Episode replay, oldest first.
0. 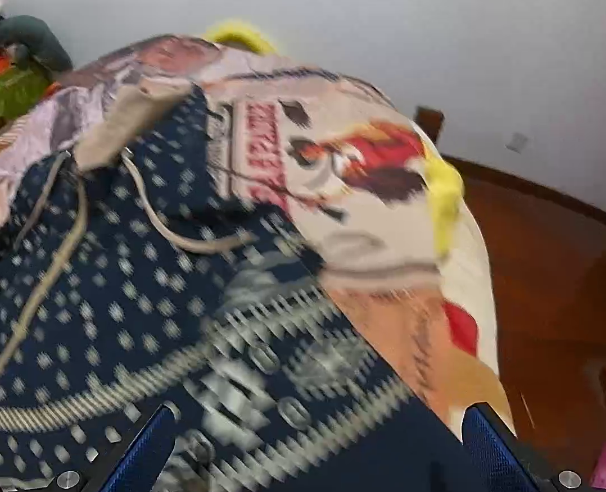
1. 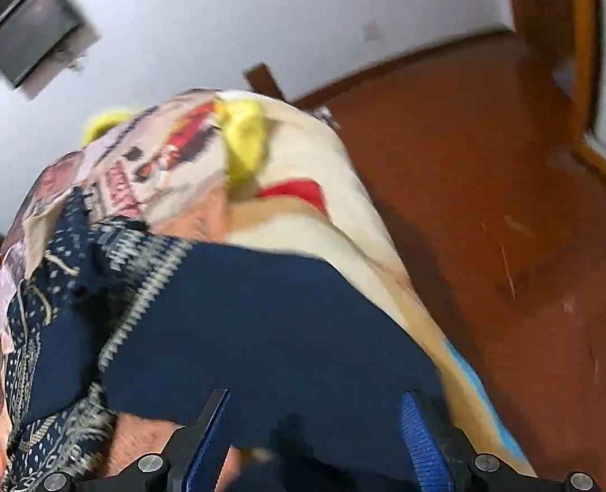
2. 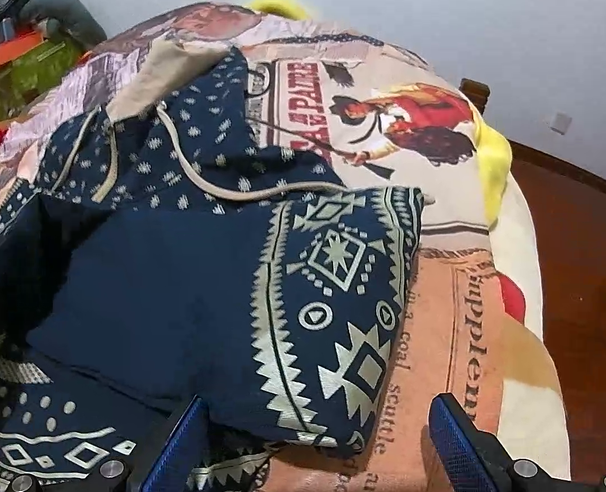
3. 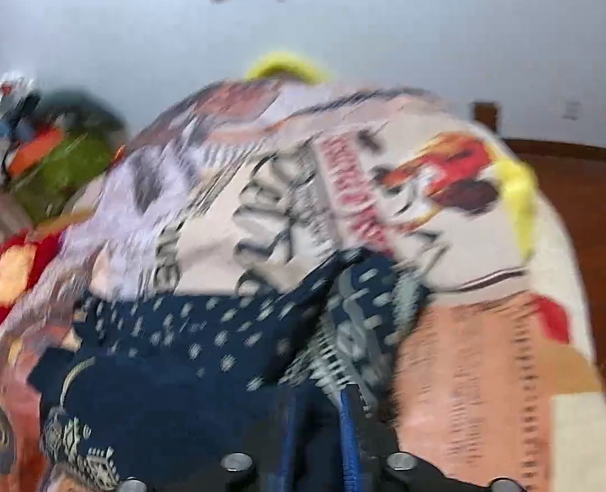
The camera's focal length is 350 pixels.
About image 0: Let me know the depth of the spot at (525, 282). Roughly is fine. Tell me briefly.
Looks like 107 cm.
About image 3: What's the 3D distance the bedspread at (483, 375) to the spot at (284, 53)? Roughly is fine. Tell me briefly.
Estimated: 142 cm.
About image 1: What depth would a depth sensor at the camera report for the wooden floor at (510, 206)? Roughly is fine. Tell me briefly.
Roughly 88 cm from the viewpoint.
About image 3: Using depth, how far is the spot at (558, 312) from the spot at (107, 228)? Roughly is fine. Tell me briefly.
Just about 73 cm.
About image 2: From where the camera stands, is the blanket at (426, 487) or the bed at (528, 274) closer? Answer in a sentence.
The blanket is in front.
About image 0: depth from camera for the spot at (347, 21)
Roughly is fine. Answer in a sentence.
It's roughly 114 cm from the lens.
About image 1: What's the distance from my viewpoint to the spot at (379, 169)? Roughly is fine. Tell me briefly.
Roughly 116 cm from the viewpoint.
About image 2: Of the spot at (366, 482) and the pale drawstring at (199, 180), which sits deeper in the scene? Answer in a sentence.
My answer is the pale drawstring at (199, 180).
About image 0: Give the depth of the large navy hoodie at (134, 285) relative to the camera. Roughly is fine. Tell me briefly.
24 cm.
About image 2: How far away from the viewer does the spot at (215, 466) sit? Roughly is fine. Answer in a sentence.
The spot at (215, 466) sits about 12 cm away.
